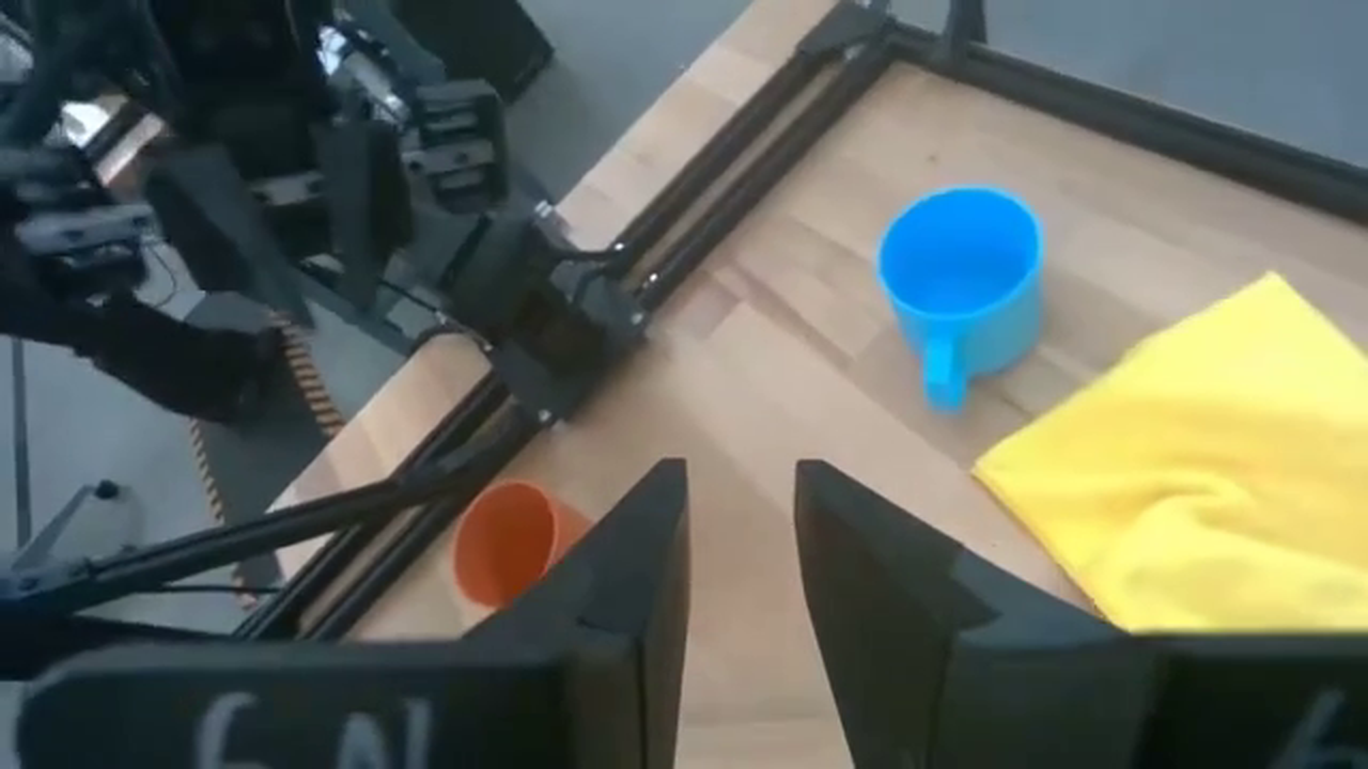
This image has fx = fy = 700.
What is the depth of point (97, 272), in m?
0.271
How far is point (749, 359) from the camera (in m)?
0.527
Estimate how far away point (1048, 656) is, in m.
0.048
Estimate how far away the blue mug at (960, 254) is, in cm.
41.8
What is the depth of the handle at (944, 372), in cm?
39.2
